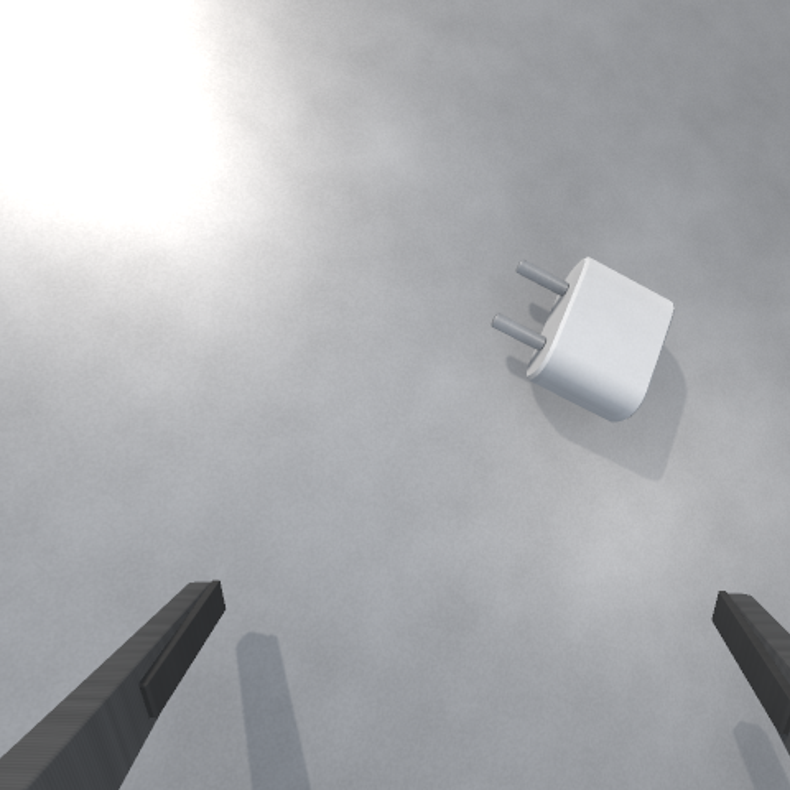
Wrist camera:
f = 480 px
From the fingertips, how far forward (along the gripper axis) is the plug (centimetres)? Reply in plain English.
=> The axial distance from the jaws to the plug is 4 centimetres.
Am I to the right of the plug, meaning I should slide left? Return a boolean.
=> false
Give the distance from the end effector fingertips to the surface at (328, 140). In centimetres, please. Reply in plain English.
=> Distance from the claw tips to the surface at (328, 140) is estimated at 14 centimetres.
